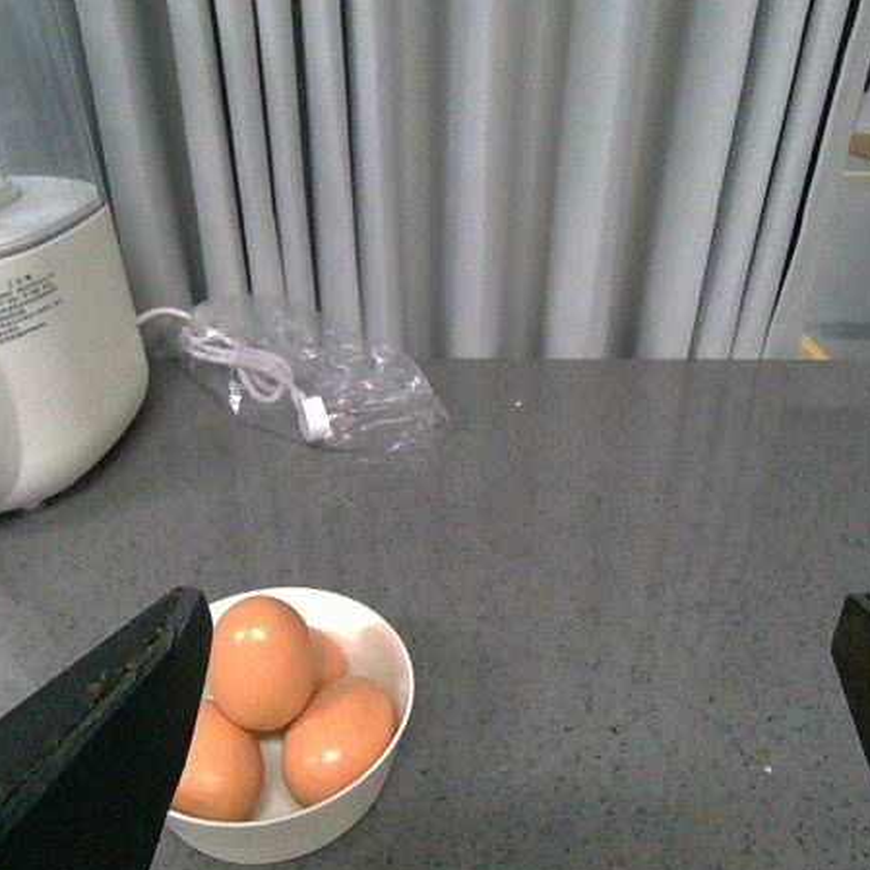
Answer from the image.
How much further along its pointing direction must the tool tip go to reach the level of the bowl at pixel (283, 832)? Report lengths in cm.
Roughly 8.7 cm.
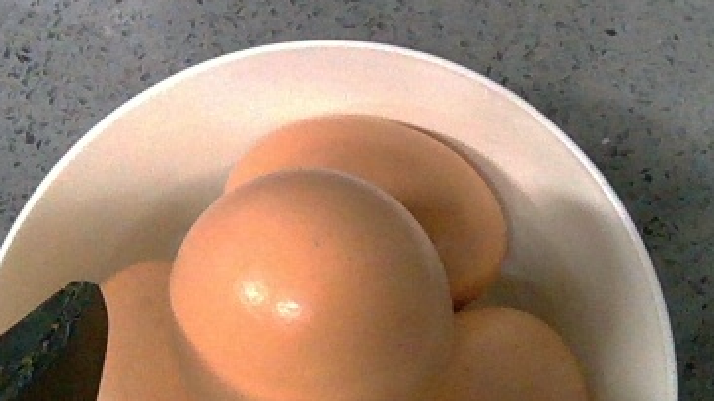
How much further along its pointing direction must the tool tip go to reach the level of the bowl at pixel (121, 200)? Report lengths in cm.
Roughly 5.1 cm.
